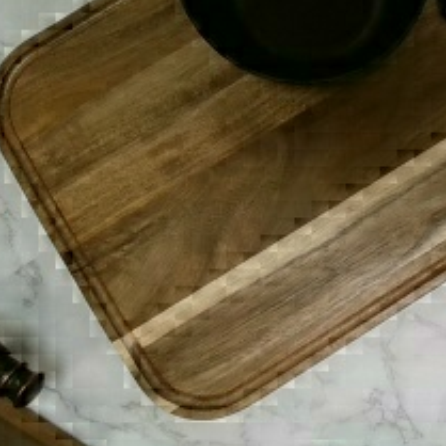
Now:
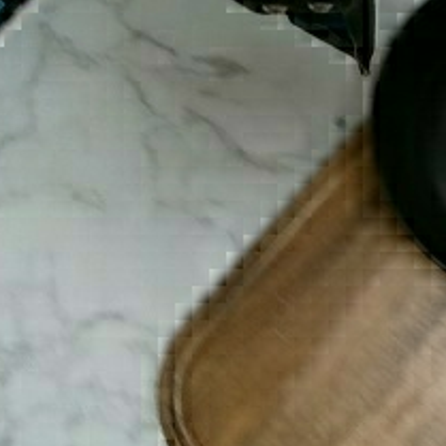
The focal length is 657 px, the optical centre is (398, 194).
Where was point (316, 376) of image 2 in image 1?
[110, 106]
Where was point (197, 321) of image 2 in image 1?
[35, 44]
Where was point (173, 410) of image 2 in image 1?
[0, 98]
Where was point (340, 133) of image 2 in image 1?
out of view
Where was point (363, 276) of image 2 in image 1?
[167, 46]
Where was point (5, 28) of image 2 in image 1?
out of view
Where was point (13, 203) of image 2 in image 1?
out of view
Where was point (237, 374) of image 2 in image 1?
[54, 88]
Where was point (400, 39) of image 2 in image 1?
out of view
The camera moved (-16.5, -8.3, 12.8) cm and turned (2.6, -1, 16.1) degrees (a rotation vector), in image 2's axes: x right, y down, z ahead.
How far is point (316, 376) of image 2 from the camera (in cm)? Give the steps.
Same point in image 1: (110, 106)
Lens distortion: small
Corrected for the turn = (110, 106) rotated by (-2.6, 1, -16.1) degrees = (115, 217)
Disparity in x = 115 - 316 = -201 px
Pixels from centre = 115 - 398 = -283 px
Depth = (focal length * move right - pixels from centre * move ahead) / disparity = (657 * (-16.5) - (-283) * 12.8) / (-201) = (-10840.5 - (-3622.4)) / (-201) = -7218.1 / (-201) = 35.9 cm
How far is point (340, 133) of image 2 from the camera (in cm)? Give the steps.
Same point in image 1: out of view, so can't triangulate
Depth: about 39.7 cm
